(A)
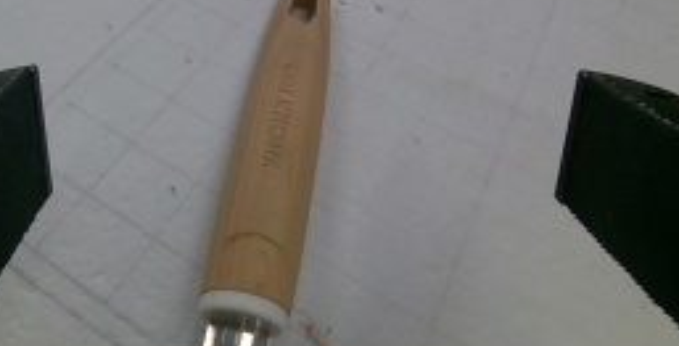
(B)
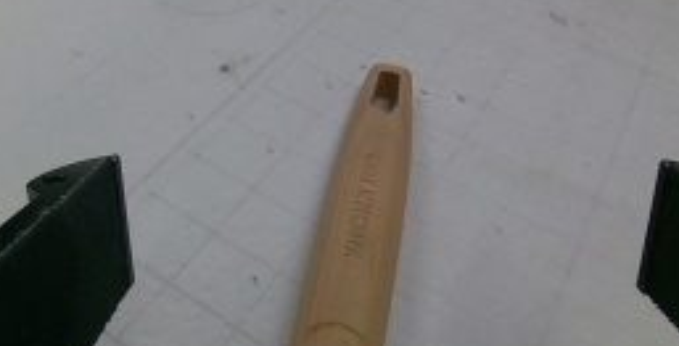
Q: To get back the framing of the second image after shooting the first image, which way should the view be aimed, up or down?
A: Up
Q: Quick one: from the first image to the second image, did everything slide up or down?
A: Down
